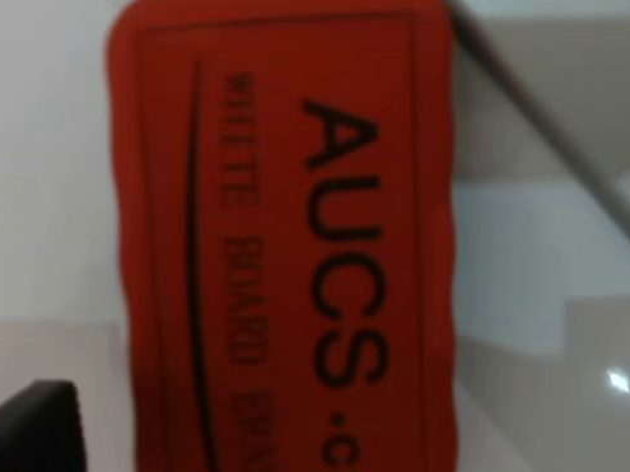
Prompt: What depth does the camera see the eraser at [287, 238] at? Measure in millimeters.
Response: roughly 133 mm

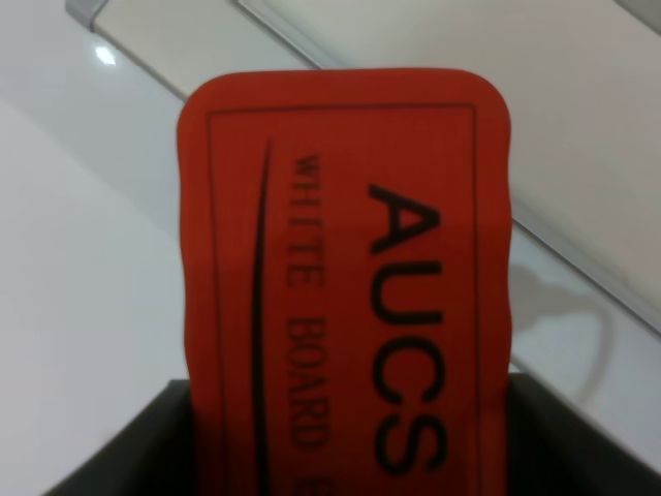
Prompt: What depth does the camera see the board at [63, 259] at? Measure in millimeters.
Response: roughly 265 mm

